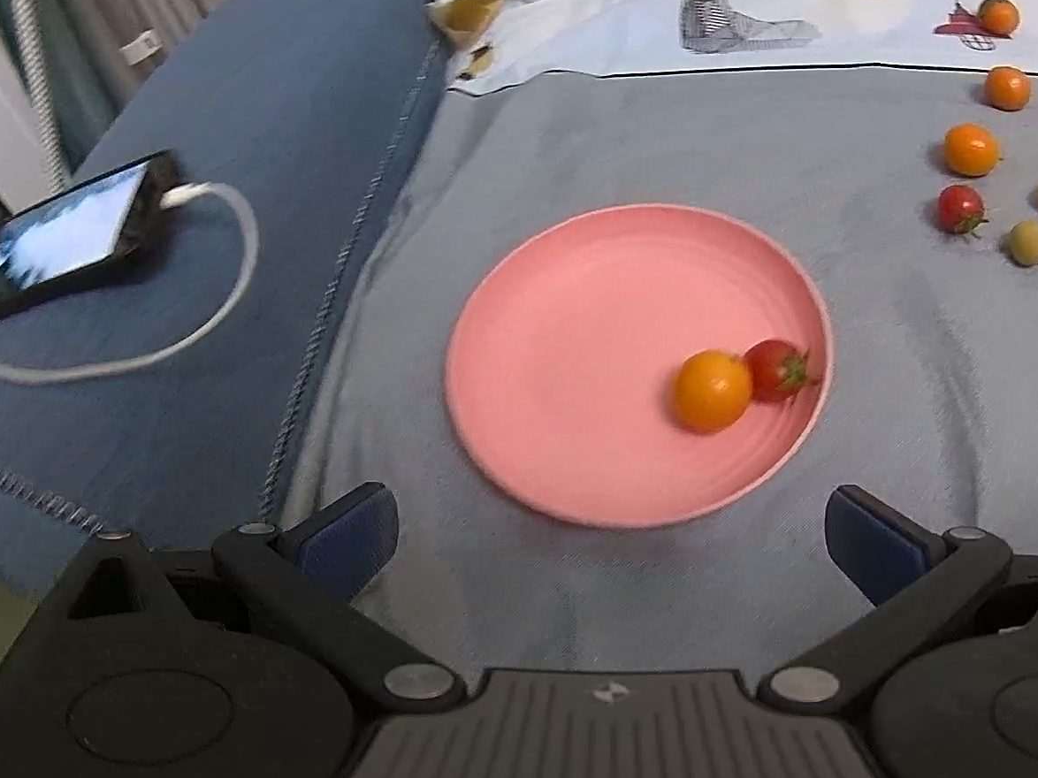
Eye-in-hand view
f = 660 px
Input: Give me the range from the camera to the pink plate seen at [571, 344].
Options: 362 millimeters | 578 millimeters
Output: 362 millimeters
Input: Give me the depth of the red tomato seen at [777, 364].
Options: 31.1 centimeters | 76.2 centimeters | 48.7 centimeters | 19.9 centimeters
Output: 31.1 centimeters
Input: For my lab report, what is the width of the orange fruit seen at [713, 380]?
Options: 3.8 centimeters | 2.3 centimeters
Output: 3.8 centimeters
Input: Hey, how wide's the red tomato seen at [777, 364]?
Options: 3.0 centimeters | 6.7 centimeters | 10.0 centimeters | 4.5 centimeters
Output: 3.0 centimeters
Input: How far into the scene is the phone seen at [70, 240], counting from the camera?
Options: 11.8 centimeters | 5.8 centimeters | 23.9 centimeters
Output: 23.9 centimeters
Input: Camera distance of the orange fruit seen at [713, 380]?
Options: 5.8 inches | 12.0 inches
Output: 12.0 inches
